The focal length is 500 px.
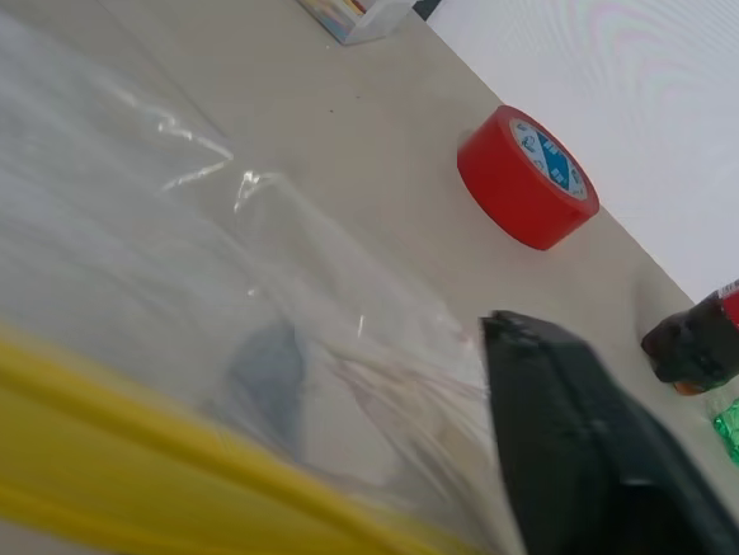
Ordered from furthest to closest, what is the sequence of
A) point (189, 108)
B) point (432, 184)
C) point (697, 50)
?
1. point (697, 50)
2. point (432, 184)
3. point (189, 108)

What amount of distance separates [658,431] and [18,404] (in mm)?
120

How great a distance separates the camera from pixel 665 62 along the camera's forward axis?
608 mm

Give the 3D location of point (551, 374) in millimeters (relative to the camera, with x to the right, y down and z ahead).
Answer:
(26, 14, 71)

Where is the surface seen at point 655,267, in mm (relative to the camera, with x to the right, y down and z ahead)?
(314, -11, 545)

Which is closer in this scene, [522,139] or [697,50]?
[522,139]

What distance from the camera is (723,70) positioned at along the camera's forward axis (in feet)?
1.911

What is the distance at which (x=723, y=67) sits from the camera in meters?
0.582

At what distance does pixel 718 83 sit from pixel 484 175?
413 millimetres

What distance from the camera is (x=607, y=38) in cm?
63.0

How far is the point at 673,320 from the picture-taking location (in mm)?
394

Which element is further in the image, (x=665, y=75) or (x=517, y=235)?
(x=665, y=75)

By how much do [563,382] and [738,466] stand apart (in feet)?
1.374

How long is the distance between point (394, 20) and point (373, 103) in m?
0.123

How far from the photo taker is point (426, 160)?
0.374m

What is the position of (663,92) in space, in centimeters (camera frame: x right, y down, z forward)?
(37.0, -23.4, 62.5)

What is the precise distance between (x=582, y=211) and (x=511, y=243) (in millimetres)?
57

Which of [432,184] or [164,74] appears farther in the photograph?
[432,184]

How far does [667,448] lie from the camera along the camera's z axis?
64 mm

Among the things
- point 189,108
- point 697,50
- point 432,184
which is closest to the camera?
point 189,108

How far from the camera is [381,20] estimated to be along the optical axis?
0.420m

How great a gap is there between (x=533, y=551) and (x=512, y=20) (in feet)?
2.417

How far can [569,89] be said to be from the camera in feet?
2.232
